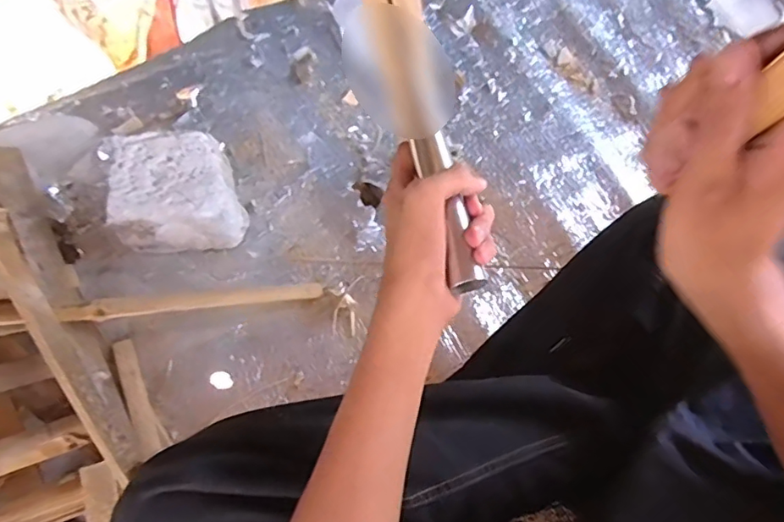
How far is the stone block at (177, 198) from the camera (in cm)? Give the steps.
Opposite edges: (105, 215), (249, 216)
Real size ≈ 16.7 cm
Size in pixels = √((249 − 105)² + (216 − 215)²) = 144 px
Focal length ≈ 540 px
Distance from the camera = focal length × real size ÷ size in pixels = 540 × 16.7 ÷ 144 = 62.6 cm
